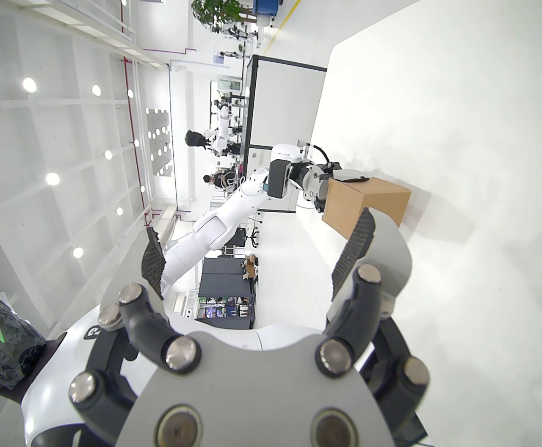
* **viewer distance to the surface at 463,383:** 8.7 in.
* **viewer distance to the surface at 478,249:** 9.0 in.
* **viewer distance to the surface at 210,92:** 250.5 in.
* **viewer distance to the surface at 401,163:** 14.1 in.
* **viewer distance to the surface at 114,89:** 216.6 in.
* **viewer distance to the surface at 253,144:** 38.3 in.
